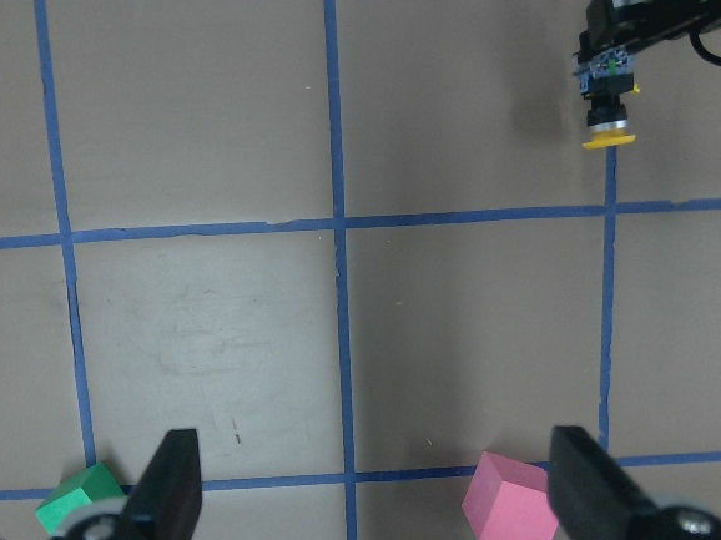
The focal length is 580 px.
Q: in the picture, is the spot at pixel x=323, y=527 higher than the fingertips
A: no
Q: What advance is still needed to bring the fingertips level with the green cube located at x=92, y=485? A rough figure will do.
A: 31 centimeters
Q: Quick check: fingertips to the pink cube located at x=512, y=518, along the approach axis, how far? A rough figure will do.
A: 30 centimeters
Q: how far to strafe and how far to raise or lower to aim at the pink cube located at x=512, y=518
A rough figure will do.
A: 13 centimeters right, 21 centimeters down
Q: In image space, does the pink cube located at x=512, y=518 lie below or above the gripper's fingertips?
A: below
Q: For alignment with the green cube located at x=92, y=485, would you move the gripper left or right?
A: left
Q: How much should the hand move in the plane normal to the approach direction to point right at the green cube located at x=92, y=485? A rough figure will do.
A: 23 centimeters left, 19 centimeters down
